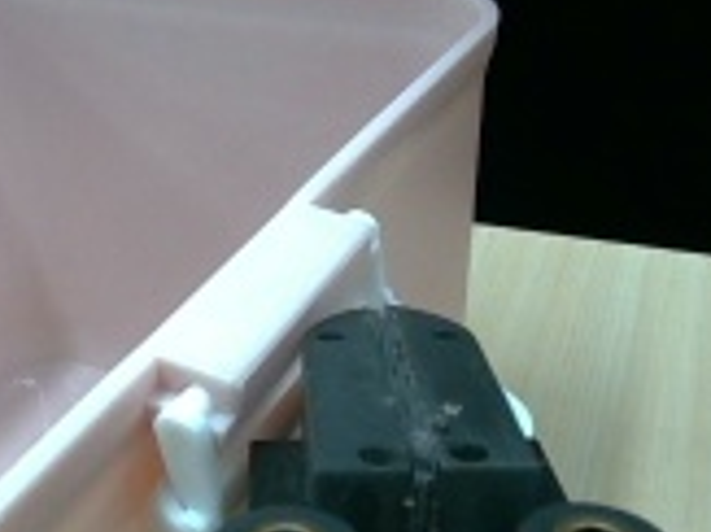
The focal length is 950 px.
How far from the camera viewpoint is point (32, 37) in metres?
0.25

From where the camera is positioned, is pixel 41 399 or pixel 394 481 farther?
pixel 41 399

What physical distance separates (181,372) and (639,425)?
0.22 metres

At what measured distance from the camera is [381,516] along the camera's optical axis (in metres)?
0.07

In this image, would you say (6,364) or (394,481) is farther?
(6,364)

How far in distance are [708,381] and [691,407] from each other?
14mm

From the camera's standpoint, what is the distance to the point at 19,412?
0.890 ft

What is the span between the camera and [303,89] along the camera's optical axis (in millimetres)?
218

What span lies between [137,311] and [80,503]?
0.672 feet

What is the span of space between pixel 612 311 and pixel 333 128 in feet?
0.46

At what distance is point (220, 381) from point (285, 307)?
1.2 cm

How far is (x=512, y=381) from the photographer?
0.29 m

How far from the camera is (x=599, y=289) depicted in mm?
326

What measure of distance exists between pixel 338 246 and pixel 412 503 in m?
0.03

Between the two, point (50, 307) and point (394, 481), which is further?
point (50, 307)

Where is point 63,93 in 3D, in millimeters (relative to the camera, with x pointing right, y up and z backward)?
(-78, 45, -250)

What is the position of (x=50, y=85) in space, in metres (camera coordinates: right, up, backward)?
(-0.082, 0.048, -0.251)

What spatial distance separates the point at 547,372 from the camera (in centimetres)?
28.9

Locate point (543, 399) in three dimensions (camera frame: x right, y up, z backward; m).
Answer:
(0.055, -0.039, -0.280)

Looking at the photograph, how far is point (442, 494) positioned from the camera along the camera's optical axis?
7.4cm

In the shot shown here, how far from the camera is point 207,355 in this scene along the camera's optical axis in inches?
3.16
